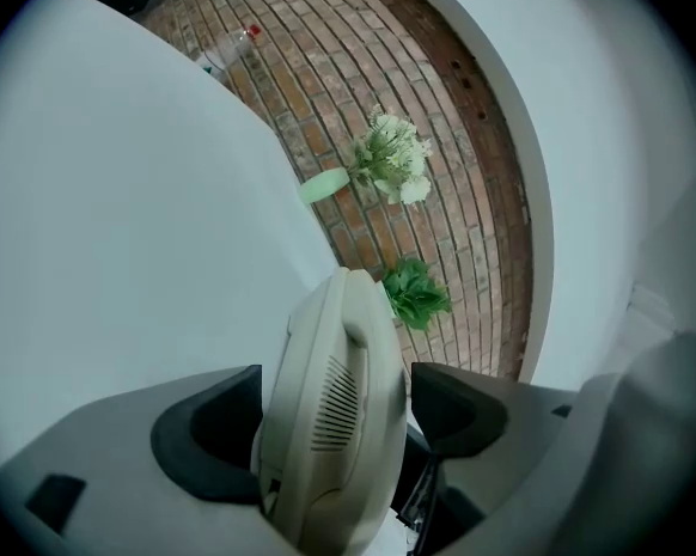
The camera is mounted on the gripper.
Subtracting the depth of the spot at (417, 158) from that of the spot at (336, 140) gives 5.2 inches.
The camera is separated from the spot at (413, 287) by 17.4 inches.
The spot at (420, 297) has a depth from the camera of 18.2 inches.
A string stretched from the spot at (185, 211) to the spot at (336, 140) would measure 19.3 inches.
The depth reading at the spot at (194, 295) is 3.3 inches.
